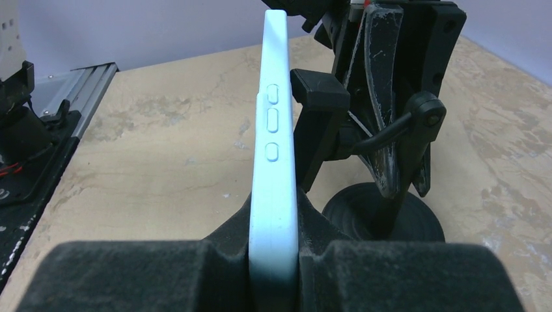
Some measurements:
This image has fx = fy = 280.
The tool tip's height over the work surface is 5.4 inches.
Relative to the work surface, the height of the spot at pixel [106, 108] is 0.0 inches.
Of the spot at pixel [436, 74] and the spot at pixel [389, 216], the spot at pixel [389, 216] is lower.
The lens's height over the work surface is 9.9 inches.
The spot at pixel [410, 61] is 6.1 inches above the work surface.
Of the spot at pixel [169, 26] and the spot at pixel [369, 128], the spot at pixel [169, 26] is lower.
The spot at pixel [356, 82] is 5.4 inches above the work surface.
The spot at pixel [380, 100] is 5.5 inches above the work surface.
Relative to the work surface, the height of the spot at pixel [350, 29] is 6.8 inches.
